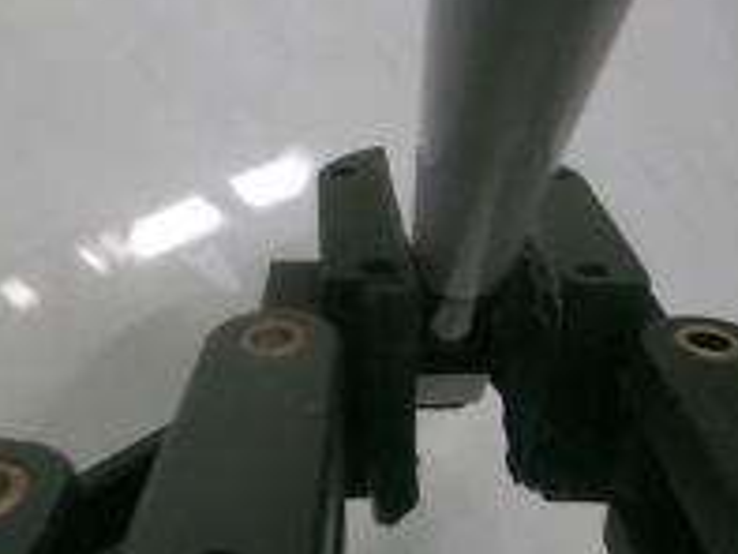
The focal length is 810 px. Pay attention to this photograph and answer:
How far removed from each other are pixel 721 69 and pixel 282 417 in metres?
0.192

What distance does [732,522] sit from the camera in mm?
59

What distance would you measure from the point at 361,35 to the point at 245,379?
0.099 metres

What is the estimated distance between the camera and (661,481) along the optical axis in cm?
7.7

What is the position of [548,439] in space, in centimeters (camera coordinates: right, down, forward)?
(2.0, 1.8, 8.7)

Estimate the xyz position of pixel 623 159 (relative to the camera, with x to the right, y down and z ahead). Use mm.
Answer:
(58, -27, 185)

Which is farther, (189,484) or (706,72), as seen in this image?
(706,72)

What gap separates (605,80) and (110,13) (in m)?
0.112

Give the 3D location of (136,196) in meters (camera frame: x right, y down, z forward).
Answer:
(-0.035, -0.012, 0.124)

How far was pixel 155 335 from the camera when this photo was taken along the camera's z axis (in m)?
0.120

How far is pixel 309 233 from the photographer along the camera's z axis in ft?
0.452

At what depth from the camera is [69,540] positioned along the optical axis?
0.201 ft

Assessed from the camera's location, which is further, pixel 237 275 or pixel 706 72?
pixel 706 72

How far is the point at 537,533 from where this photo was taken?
0.146m

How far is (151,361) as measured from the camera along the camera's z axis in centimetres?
11.9

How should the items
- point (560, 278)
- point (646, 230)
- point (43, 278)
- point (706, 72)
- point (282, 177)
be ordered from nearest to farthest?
point (560, 278) < point (43, 278) < point (282, 177) < point (646, 230) < point (706, 72)

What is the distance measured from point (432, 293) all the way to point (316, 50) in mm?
72

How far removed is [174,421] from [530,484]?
0.144ft

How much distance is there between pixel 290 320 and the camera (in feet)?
0.266

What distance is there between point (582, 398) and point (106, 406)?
2.60 inches

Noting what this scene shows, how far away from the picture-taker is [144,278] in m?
0.121

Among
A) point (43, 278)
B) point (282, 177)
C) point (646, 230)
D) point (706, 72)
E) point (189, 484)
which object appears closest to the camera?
point (189, 484)
